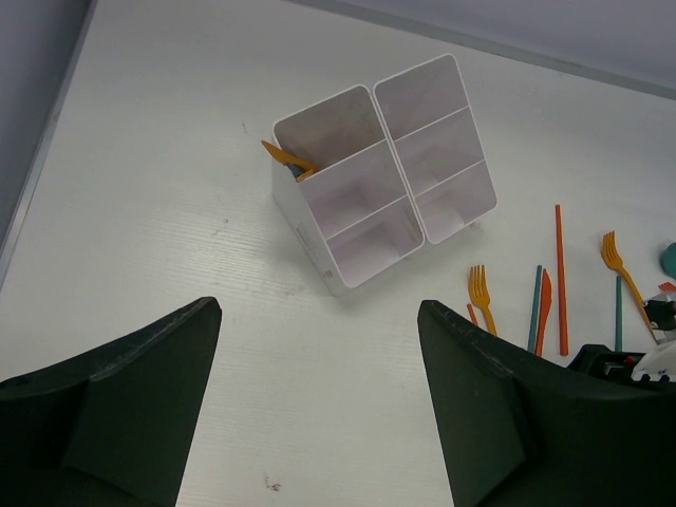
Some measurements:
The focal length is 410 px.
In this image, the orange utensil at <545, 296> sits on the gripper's right.
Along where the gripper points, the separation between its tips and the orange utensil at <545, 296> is nineteen centimetres.
